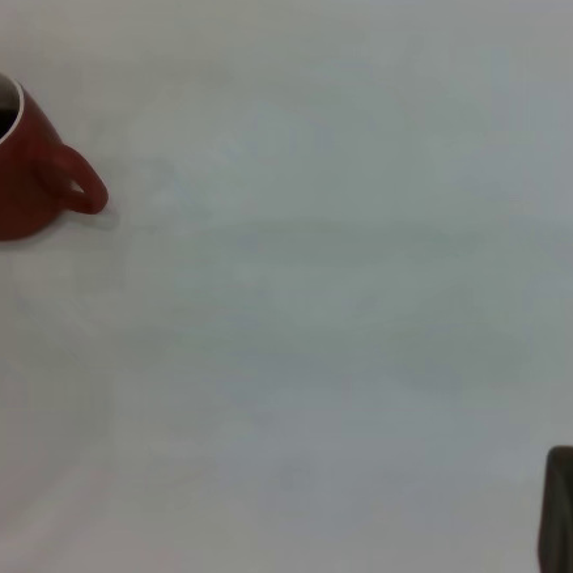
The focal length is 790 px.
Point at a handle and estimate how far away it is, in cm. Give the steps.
Location: (60, 158)
Edge pixels: (42, 145), (99, 212)
Apparent size = √((99 - 42)² + (212 - 145)²) = 88 px
True size ≈ 6.2 cm
Distance from the camera = focal length · true size / apparent size = 790 · 6.2 / 88 = 55.7 cm
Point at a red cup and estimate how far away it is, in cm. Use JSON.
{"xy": [3, 192], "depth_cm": 52.4}
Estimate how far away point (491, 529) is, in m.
0.468
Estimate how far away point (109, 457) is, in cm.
48.9
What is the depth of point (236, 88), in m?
0.633
